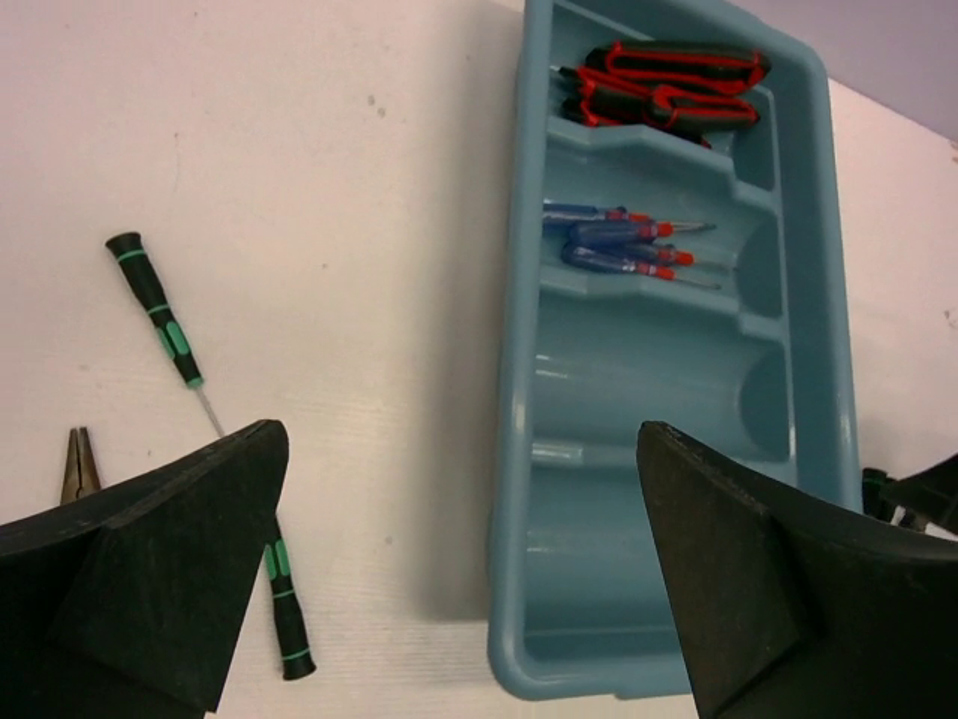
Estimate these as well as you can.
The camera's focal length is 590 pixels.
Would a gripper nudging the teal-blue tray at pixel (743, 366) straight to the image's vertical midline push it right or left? Left.
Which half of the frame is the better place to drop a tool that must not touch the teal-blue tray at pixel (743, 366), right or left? Left.
